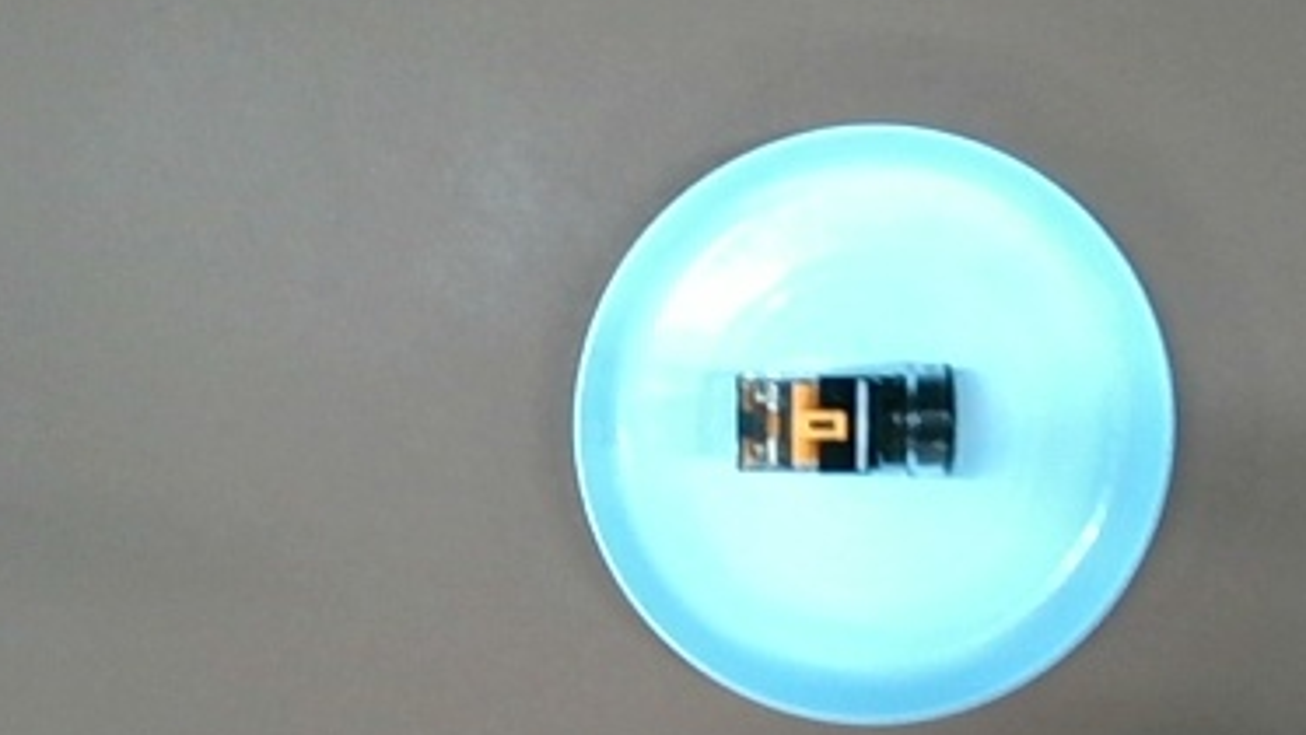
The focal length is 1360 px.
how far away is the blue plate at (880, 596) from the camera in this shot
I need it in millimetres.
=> 444 mm
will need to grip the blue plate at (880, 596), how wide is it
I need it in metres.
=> 0.185 m
